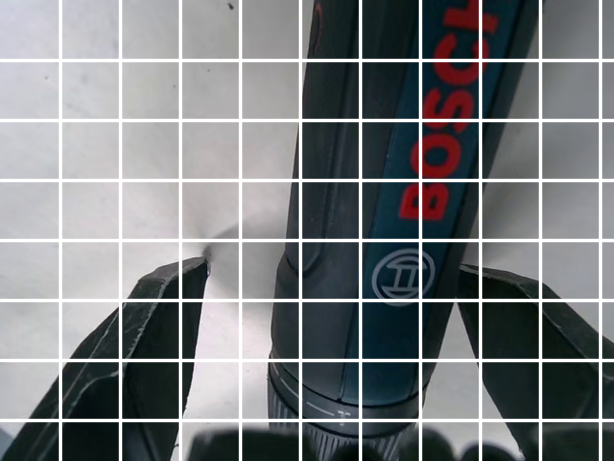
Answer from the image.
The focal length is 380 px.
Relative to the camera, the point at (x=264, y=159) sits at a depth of nine centimetres.
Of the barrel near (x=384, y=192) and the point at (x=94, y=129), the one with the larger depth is the point at (x=94, y=129).
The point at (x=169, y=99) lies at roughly eight centimetres from the camera.
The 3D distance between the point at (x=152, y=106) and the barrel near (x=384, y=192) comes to five centimetres.
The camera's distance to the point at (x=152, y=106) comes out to eight centimetres.
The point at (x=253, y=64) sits eight centimetres from the camera.
